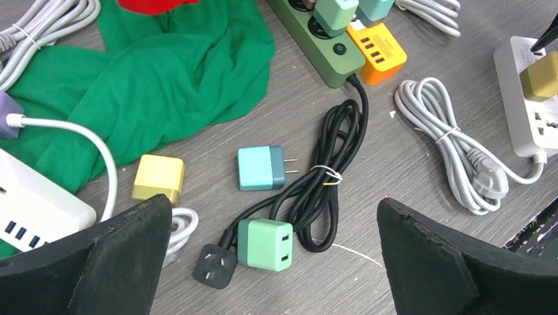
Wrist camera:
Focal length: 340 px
> depth of the spot at <307, 309>
Give it in m. Format: JSON
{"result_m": 0.324}
> What distance separates the spot at <105, 138> from the camera? Give it in m. Format: JSON
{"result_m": 0.318}
> From this vantage point, how far off is the spot at <544, 95>? Give it in m. Format: JSON
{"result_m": 0.393}
